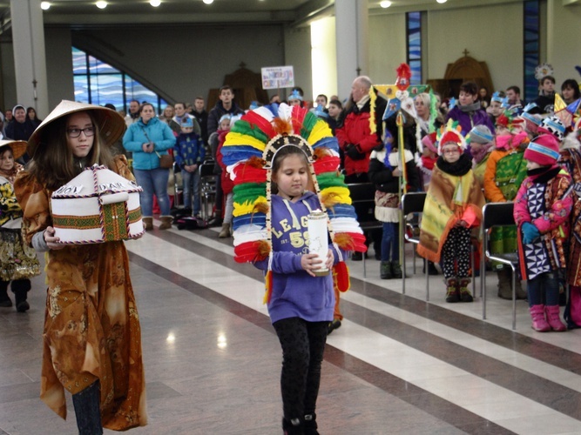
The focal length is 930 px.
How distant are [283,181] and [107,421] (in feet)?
4.49

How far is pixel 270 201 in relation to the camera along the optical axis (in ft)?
14.7

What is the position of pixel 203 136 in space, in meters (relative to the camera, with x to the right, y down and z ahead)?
(-1.53, -1.43, 16.33)

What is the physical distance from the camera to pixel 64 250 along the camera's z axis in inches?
155

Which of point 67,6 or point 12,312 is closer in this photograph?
point 12,312

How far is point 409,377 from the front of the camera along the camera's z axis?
18.7 feet

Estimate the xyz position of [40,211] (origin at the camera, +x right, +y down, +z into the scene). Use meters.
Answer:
(-1.06, -0.02, 3.93)

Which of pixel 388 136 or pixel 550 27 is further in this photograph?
pixel 550 27

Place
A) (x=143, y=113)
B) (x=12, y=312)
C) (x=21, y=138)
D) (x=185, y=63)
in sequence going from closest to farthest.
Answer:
(x=12, y=312), (x=143, y=113), (x=21, y=138), (x=185, y=63)

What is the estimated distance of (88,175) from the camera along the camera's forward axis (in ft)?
12.5

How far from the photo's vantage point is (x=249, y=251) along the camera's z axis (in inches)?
175

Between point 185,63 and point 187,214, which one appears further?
point 185,63

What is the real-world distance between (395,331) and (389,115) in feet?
8.90

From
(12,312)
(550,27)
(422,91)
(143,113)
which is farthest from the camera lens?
(550,27)

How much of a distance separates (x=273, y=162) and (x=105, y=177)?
966mm

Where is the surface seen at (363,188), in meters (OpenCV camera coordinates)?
(0.73, -0.29, 9.31)

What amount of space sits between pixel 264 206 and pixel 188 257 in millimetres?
6285

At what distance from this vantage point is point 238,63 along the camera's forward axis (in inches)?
1174

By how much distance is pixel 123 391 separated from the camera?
4.19 metres

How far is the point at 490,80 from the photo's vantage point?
25.7 metres

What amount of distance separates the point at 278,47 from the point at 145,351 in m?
23.9

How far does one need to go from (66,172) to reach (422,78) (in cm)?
2407

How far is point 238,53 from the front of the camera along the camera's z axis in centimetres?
2977
